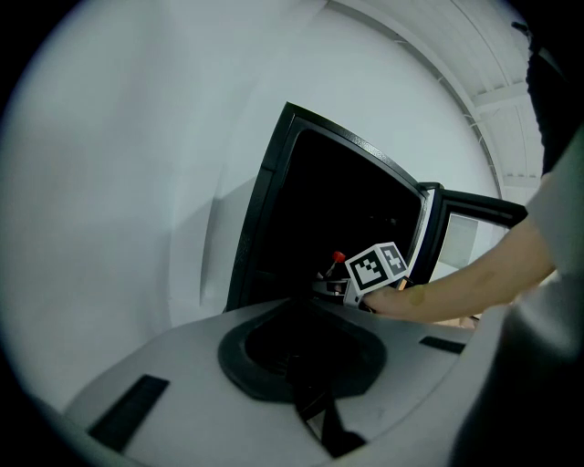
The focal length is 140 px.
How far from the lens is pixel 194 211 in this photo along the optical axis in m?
0.432

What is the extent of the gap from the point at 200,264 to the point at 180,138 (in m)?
0.469

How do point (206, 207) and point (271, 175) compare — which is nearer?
point (271, 175)

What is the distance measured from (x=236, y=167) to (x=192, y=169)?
16.5 cm

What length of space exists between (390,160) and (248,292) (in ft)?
1.138

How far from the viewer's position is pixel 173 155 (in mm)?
337

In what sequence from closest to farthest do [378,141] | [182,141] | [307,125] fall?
1. [307,125]
2. [182,141]
3. [378,141]

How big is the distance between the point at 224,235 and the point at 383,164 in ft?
1.875

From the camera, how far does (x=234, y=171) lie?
0.496 meters

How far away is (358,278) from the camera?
208 millimetres

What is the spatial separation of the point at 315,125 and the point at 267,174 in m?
0.109

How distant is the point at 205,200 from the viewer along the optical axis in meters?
0.435

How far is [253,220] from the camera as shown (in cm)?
18.4

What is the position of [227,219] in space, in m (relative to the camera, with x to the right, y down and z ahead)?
(-0.269, -0.051, 0.525)

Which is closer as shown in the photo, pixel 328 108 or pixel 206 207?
pixel 206 207

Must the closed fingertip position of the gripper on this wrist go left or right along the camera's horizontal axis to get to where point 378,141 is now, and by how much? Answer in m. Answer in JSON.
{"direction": "right", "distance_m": 0.422}

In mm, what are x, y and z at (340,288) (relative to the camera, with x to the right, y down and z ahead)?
(95, 115, 259)

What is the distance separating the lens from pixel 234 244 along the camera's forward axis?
54.8 cm

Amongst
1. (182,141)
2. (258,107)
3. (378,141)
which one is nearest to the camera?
(182,141)

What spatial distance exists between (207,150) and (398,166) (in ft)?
1.877

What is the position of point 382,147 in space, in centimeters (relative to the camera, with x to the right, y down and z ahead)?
(45.9, -43.9, 57.4)

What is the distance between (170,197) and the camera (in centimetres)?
37.3

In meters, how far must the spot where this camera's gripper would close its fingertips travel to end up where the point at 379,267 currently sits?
0.146

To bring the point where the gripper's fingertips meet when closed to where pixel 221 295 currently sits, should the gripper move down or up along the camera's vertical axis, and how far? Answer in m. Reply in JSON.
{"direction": "down", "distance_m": 0.251}

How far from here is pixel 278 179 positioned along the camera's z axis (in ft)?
0.595

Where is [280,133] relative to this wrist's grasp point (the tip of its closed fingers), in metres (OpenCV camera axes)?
(-0.027, -0.192, 0.060)

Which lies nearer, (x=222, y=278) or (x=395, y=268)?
(x=395, y=268)
